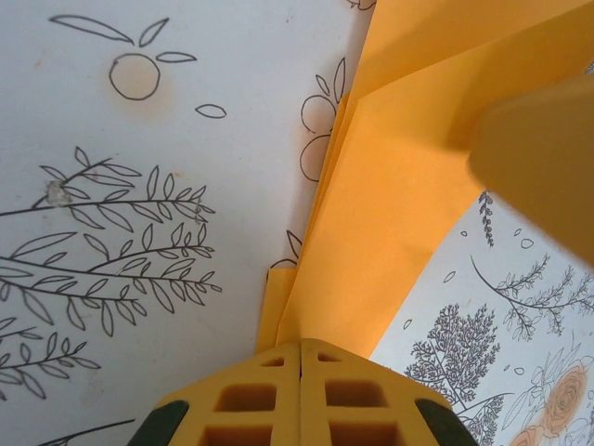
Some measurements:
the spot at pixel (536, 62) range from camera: 3.2 inches
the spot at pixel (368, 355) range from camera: 4.2 inches
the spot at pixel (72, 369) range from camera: 2.7 inches
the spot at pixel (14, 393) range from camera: 2.6 inches
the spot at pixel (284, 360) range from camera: 3.1 inches
